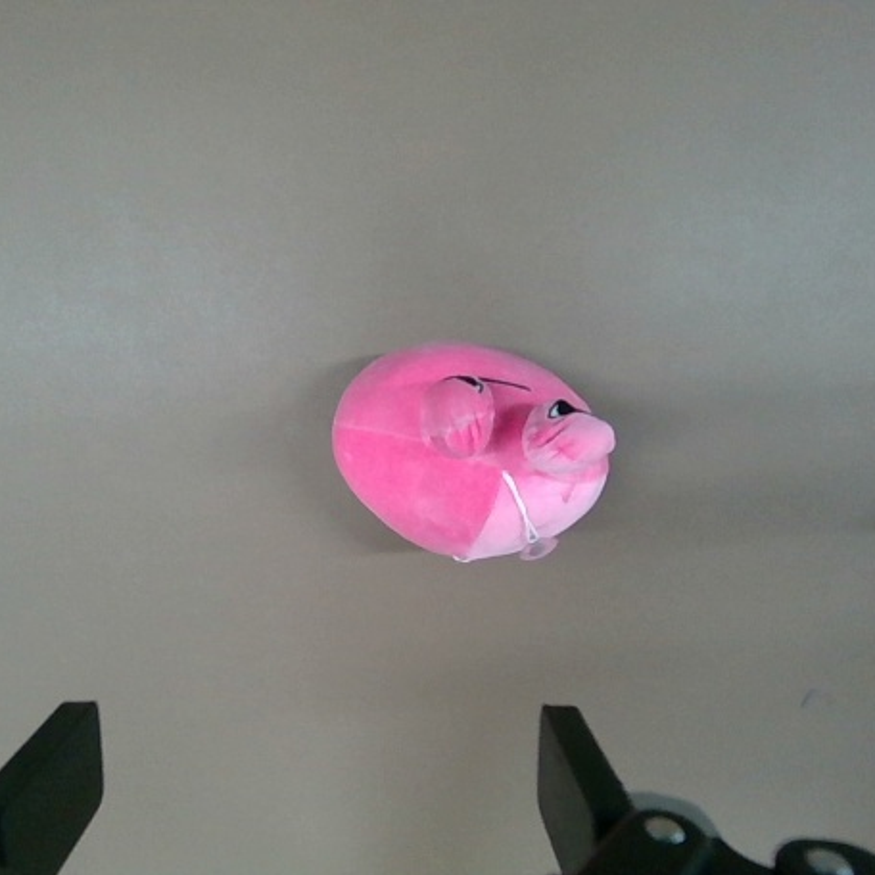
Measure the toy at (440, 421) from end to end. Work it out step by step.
Actual size ≈ 16.5 cm
Edges: (375, 362), (560, 530)
Size in the image = √((560 − 375)² + (530 − 362)²) = 250 px
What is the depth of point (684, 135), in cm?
56.2
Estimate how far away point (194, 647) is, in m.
0.627
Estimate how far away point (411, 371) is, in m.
0.480
